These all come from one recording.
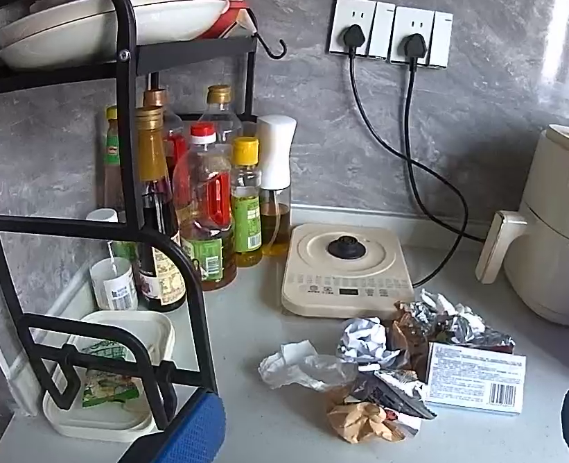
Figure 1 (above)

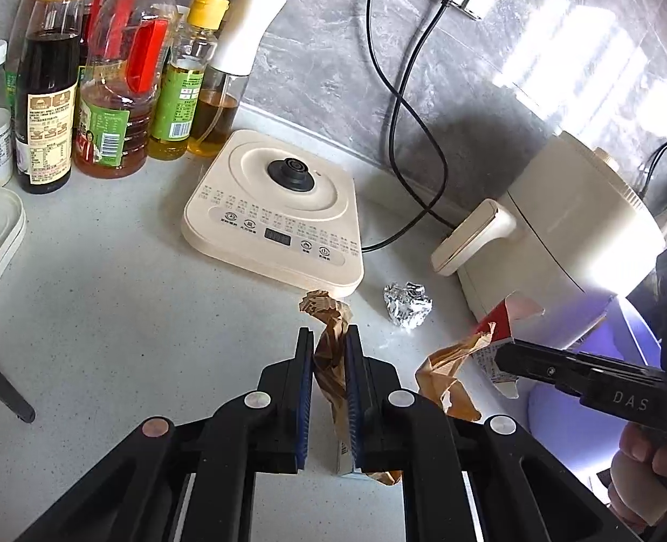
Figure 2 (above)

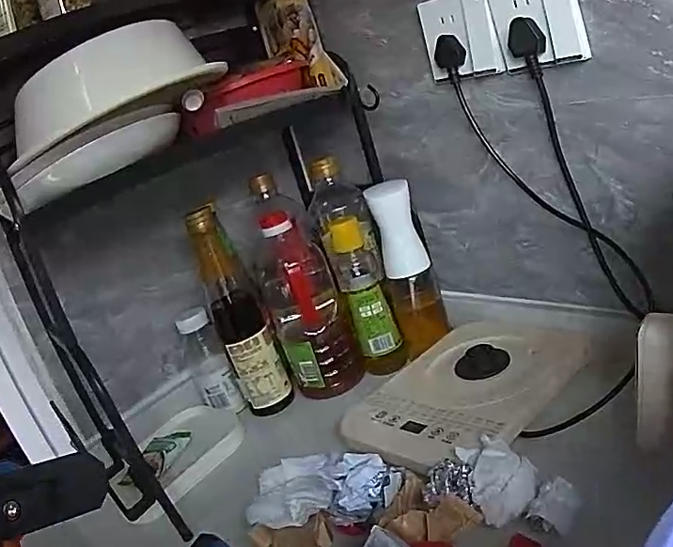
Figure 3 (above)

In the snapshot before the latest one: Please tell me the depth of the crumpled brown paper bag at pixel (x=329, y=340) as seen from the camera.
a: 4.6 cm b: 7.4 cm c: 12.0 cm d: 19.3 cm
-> c
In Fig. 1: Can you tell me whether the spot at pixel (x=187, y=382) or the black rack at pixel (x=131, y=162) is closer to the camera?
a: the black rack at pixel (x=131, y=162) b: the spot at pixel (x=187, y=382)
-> a
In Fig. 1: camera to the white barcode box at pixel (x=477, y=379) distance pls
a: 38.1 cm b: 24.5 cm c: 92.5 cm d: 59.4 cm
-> a
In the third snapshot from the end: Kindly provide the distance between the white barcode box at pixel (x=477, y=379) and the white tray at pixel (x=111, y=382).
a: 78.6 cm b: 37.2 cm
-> b
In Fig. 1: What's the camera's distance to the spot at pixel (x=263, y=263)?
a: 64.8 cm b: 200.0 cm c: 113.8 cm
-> a
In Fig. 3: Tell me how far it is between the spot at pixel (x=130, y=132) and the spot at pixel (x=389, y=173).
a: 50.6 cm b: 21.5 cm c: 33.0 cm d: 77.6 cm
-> c
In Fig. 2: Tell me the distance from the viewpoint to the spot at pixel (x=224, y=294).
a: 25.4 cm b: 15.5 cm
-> a
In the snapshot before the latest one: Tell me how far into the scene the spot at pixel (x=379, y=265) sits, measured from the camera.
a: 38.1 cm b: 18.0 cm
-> a
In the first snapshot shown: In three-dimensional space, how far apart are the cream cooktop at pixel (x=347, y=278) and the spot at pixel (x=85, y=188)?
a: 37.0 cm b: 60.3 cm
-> a
